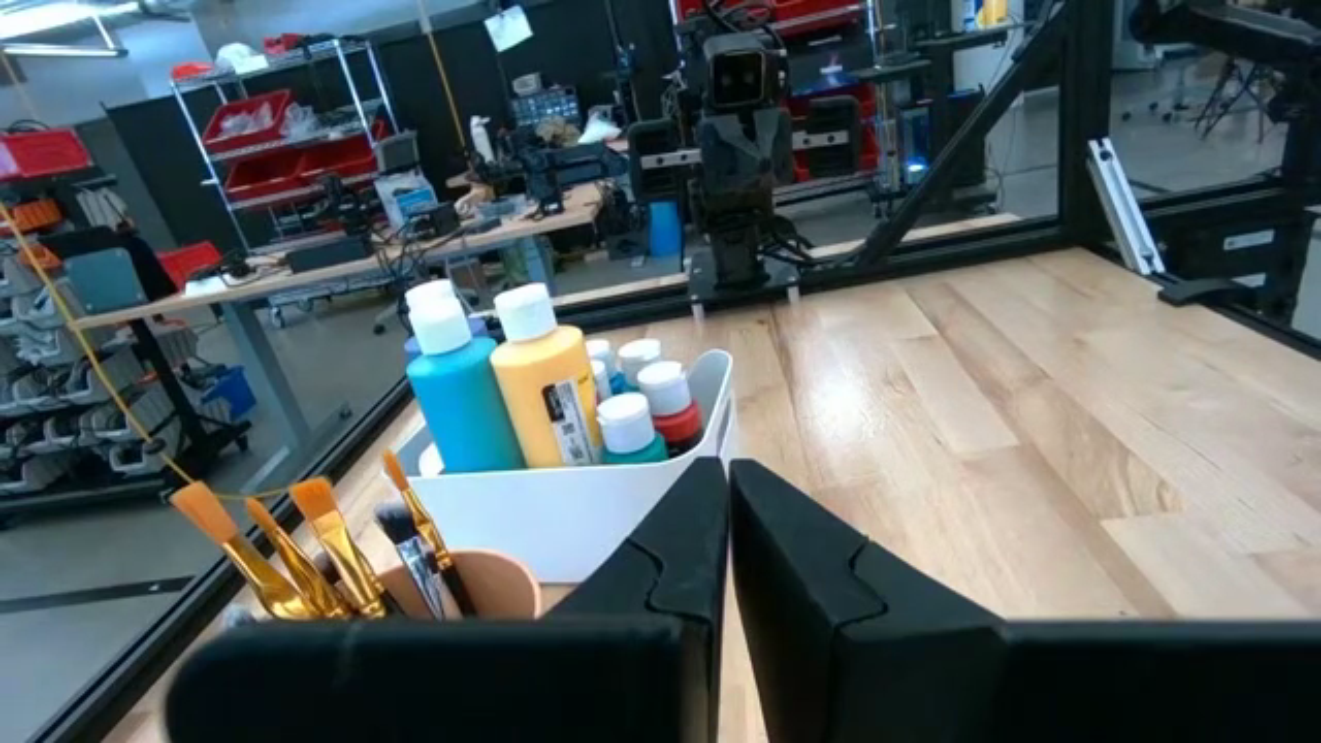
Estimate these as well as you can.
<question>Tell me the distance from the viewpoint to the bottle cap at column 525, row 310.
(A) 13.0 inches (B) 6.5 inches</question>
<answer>(A) 13.0 inches</answer>
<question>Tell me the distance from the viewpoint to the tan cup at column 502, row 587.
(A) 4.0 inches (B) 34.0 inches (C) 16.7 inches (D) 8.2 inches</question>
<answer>(D) 8.2 inches</answer>
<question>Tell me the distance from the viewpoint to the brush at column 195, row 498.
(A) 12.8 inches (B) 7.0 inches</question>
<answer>(B) 7.0 inches</answer>
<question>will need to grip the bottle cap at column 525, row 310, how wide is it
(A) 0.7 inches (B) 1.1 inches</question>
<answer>(B) 1.1 inches</answer>
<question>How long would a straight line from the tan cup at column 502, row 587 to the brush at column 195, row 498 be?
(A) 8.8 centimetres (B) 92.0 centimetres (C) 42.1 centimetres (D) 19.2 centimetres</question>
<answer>(A) 8.8 centimetres</answer>
